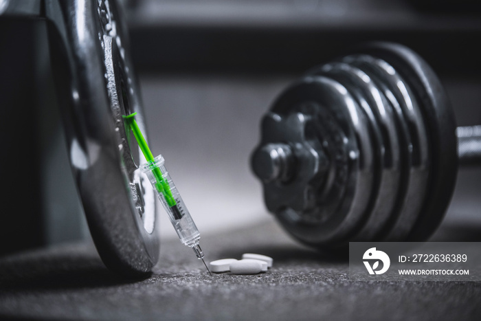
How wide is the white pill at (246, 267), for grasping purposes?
0.008 m

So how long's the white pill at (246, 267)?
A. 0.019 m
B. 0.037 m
A

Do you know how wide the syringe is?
0.011 m

